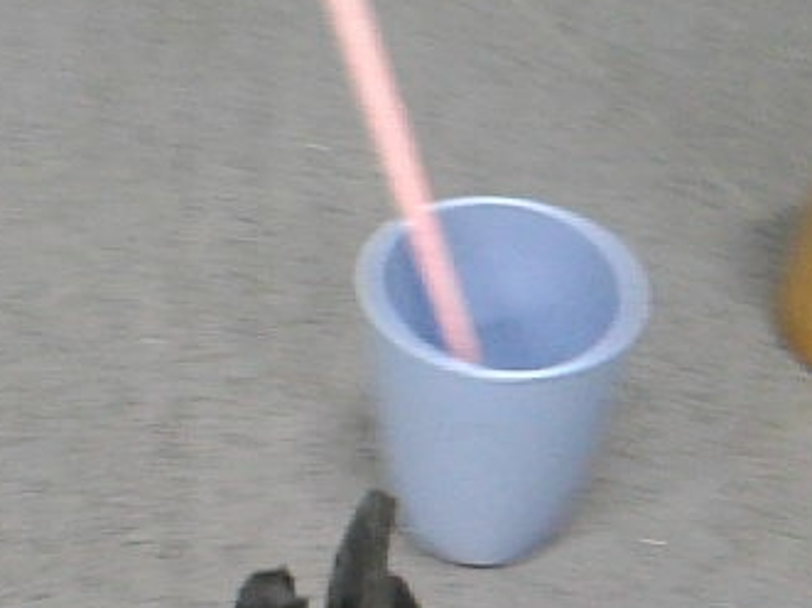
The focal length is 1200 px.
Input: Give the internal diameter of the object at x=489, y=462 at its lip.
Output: Approximately 7.2 cm
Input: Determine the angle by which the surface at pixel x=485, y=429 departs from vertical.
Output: Approximately 7 deg
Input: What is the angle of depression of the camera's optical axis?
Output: Approximately 42 deg
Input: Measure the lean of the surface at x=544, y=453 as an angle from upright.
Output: Approximately 8 deg
